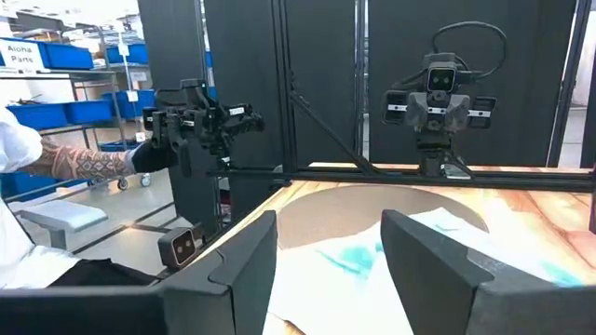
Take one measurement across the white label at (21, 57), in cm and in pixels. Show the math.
Actual span ≈ 19.8 cm
Endpoints: (20, 68), (23, 42)
Span in pixels = sqrt((23 - 20)^2 + (68 - 42)^2) = 26 px
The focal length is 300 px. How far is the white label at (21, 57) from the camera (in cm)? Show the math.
Depth = focal length * actual span / span in pixels = 300 * 19.8 / 26 = 228.5 cm
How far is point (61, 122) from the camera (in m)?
2.61
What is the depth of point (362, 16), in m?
1.38
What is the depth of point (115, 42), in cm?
304.1
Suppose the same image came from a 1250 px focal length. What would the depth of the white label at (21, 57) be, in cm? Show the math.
Depth = focal length * actual span / span in pixels = 1250 * 19.8 / 26 = 951.9 cm
